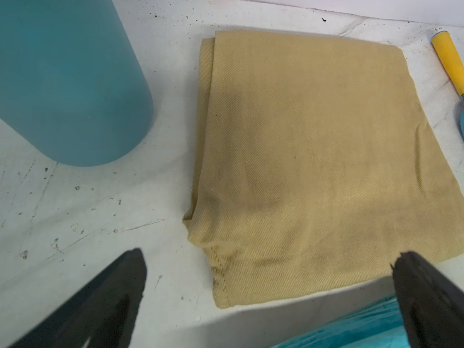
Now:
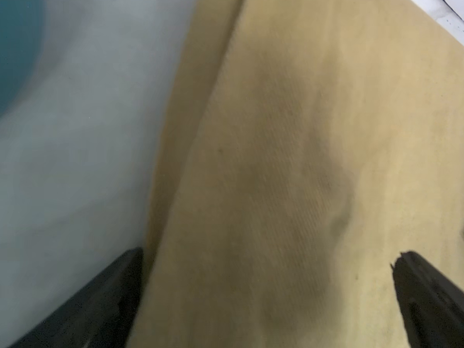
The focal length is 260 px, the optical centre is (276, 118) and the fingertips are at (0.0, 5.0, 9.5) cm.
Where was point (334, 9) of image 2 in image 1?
[253, 56]
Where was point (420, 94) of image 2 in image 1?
[321, 73]
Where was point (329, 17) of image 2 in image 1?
[251, 60]
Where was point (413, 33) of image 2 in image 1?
[301, 46]
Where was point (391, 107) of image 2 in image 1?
[300, 84]
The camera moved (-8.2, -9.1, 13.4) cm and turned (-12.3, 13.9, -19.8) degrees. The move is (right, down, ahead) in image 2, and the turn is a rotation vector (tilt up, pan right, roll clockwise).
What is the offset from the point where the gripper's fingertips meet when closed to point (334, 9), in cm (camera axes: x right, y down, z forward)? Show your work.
In image 1: (253, 56)
Lens distortion: small
Corrected for the turn = (253, 56) rotated by (12.3, -13.9, 19.8) degrees = (219, -27)
Parallax in x = 219 - 334 = -115 px
Pixels from centre = 219 - 276 = -57 px
Depth = (focal length * move right - pixels from centre * move ahead) / parallax = (260 * (-8.2) - (-57) * 13.4) / (-115) = (-2132 - (-763.8)) / (-115) = -1368.2 / (-115) = 11.9 cm
Right of the camera ~ 2.7 cm
Down from the camera ~ -4.7 cm
From the fingertips = (right, down, depth) - fingertips = (2.7, -4.7, 11.9) - (0.0, 5.0, 9.5) = (2.7, -9.7, 2.4) cm
Between the fingers? no
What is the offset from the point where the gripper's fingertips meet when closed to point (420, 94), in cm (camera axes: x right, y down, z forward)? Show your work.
In image 1: (321, 73)
Lens distortion: small
Corrected for the turn = (321, 73) rotated by (12.3, -13.9, 19.8) degrees = (282, 23)
Parallax in x = 282 - 420 = -138 px
Pixels from centre = 282 - 276 = 6 px
Depth = (focal length * move right - pixels from centre * move ahead) / parallax = (260 * (-8.2) - 6 * 13.4) / (-138) = (-2132 - 80.4) / (-138) = -2212.4 / (-138) = 16.0 cm
Right of the camera = (x - centre x) * depth / focal length = (420 - 276) * 16.0 / 260 = 8.9 cm
Down from the camera = (y - centre y) * depth / focal length = (94 - 118) * 16.0 / 260 = -1.5 cm
From the fingertips = (right, down, depth) - fingertips = (8.9, -1.5, 16.0) - (0.0, 5.0, 9.5) = (8.9, -6.5, 6.5) cm
Between the fingers? no
